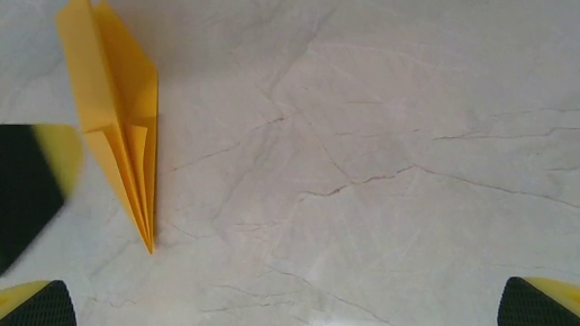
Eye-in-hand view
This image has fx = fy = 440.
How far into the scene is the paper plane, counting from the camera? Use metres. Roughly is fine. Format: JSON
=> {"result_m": 0.31}
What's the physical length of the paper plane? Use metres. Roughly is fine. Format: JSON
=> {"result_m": 0.20}
